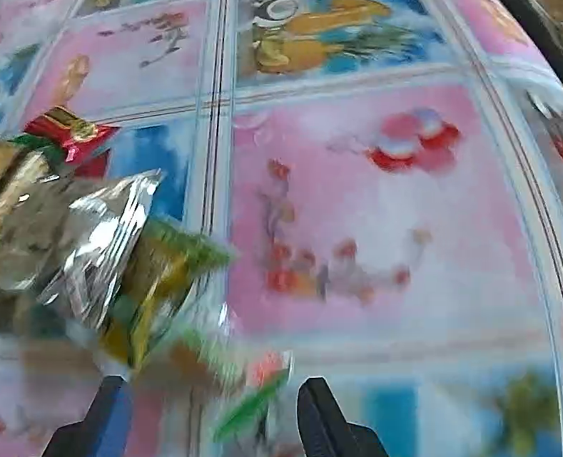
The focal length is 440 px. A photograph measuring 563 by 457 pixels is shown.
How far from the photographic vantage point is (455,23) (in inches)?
9.62

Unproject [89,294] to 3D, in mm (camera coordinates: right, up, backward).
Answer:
(-74, -25, -156)

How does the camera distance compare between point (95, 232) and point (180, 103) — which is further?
point (180, 103)

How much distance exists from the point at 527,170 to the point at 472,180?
0.031 meters

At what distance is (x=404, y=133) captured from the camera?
0.208 meters

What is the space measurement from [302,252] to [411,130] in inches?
3.34

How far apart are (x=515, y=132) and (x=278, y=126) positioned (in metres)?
0.124

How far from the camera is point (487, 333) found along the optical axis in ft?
0.502

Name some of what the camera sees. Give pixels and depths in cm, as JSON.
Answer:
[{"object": "green-and-yellow packet", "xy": [161, 280], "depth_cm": 14.9}]

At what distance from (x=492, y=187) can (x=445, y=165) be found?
2.5 centimetres

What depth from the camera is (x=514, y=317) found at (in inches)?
6.04

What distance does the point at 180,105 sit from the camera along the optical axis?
24.4 centimetres

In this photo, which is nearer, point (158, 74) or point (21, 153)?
point (21, 153)

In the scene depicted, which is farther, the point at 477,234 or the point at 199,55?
the point at 199,55

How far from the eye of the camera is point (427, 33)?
0.243 m

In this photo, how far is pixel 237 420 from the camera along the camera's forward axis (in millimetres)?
146

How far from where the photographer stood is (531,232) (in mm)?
170

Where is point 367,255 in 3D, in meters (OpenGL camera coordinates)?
(0.036, -0.011, -0.179)
